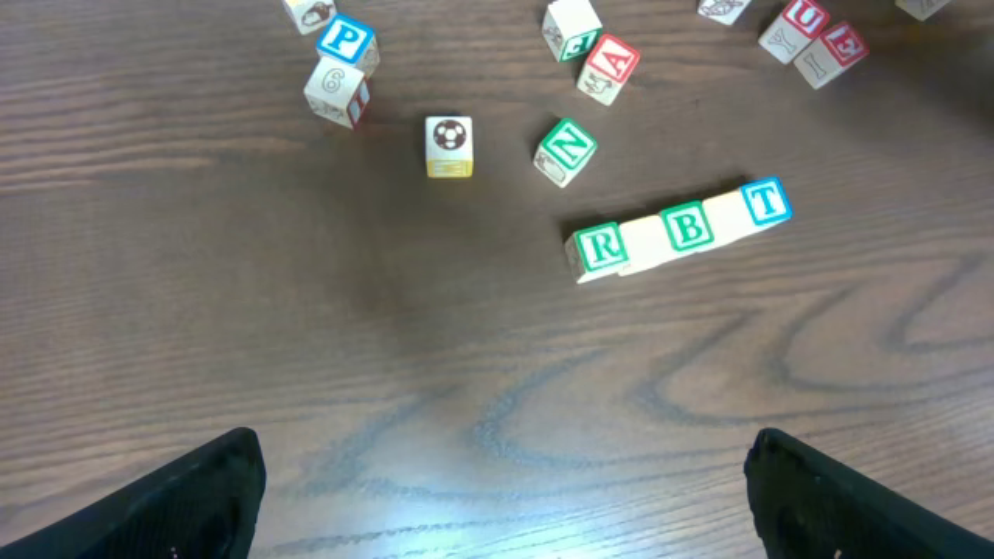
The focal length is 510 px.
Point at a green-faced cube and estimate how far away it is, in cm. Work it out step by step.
Pixel: (595, 246)
Endpoints: (568, 261), (623, 243)
Span in pixels = √((623 − 568)² + (261 − 243)²) = 58 px
Actual span ≈ 3.7 cm
Distance from the camera = focal length × actual span ÷ span in pixels = 510 × 3.7 ÷ 58 = 32.5 cm
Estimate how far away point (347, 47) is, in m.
0.329
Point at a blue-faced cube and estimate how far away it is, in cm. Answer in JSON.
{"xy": [347, 44], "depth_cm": 32.9}
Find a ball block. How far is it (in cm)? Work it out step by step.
Pixel: (336, 92)
Endpoints: (325, 117), (350, 67)
Span in pixels = √((350 − 325)² + (117 − 67)²) = 56 px
Actual span ≈ 3.6 cm
Distance from the camera = focal length × actual span ÷ span in pixels = 510 × 3.6 ÷ 56 = 32.8 cm
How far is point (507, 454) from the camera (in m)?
0.320
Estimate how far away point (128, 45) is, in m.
0.348
